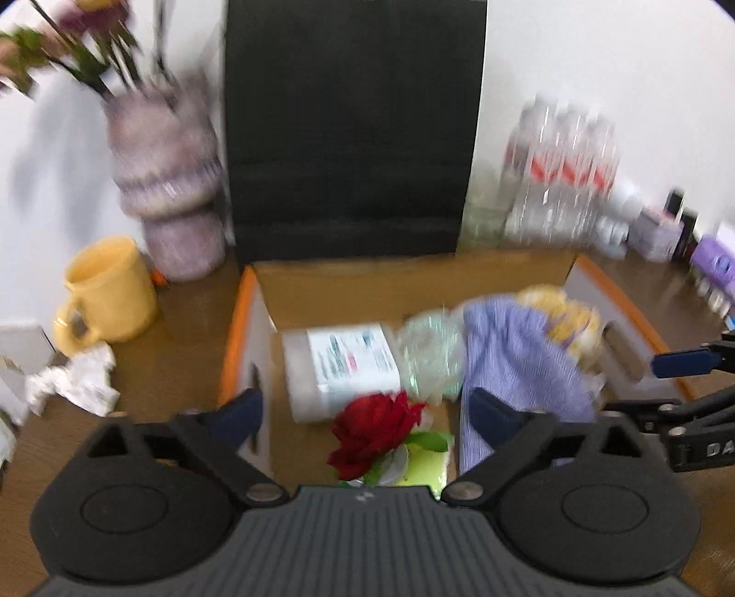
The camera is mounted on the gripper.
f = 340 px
Does pixel (222, 243) lie beyond 39 inches of the camera?
No.
Does pixel (428, 175) lie beyond 6 inches of the camera?
Yes.
Does pixel (514, 417) lie beyond 8 inches of the camera?
No.
Does pixel (401, 113) lie beyond 6 inches of the camera?
Yes.
